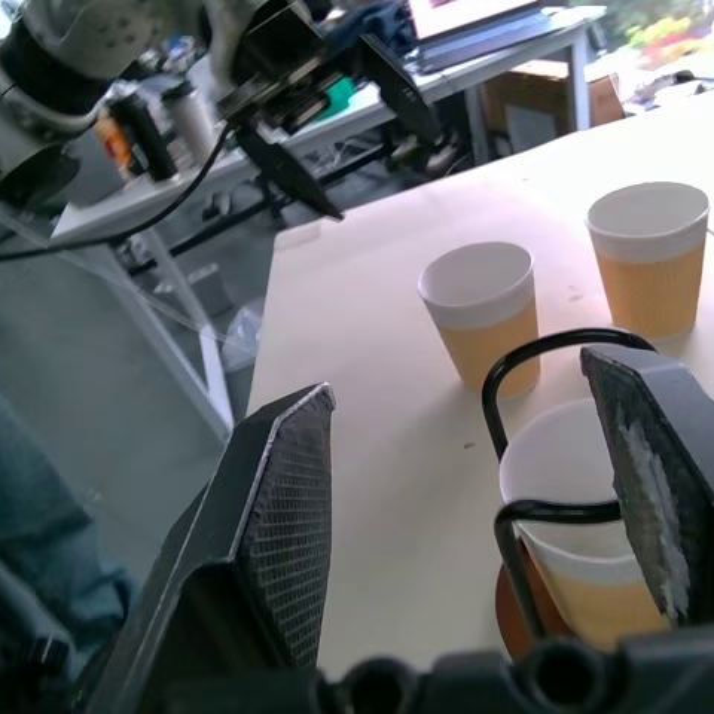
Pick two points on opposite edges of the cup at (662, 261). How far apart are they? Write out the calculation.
Real size ≈ 6.1 cm
Endpoints: (598, 261), (702, 261)
Size in the image = 702 − 598 = 104 px
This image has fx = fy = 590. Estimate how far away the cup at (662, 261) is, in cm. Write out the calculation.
Distance = focal length × real size / size in the image = 590 × 6.1 / 104 = 34.6 cm
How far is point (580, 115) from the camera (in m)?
1.331
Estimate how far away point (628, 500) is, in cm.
8.5
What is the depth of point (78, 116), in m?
0.366
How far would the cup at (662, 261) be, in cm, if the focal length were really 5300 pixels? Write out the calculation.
Distance = focal length × real size / size in the image = 5300 × 6.1 / 104 = 310.9 cm
